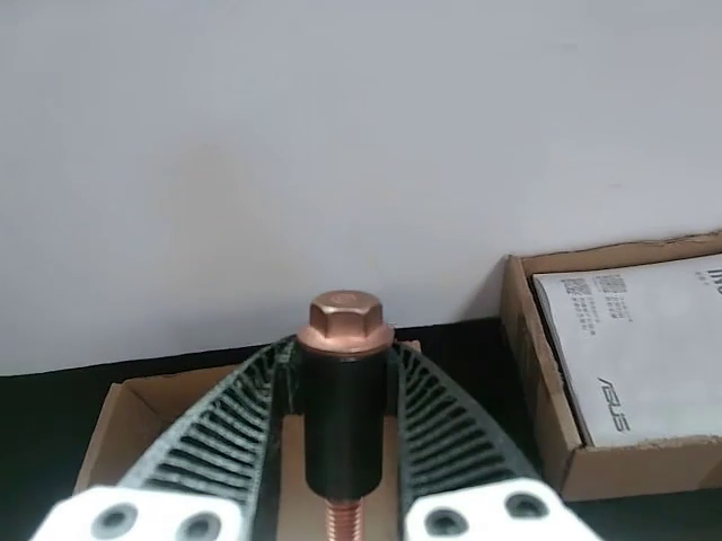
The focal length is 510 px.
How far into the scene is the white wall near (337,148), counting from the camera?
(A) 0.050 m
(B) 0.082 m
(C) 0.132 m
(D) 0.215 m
D
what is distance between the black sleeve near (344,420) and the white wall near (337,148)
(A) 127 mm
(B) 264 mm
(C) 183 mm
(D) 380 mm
A
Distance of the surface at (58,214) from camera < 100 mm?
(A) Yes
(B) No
B
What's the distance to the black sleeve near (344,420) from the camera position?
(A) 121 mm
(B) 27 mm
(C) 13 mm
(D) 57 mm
A
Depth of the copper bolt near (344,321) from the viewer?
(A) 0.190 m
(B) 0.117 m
B
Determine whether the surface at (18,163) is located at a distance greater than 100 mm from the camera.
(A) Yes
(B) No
A
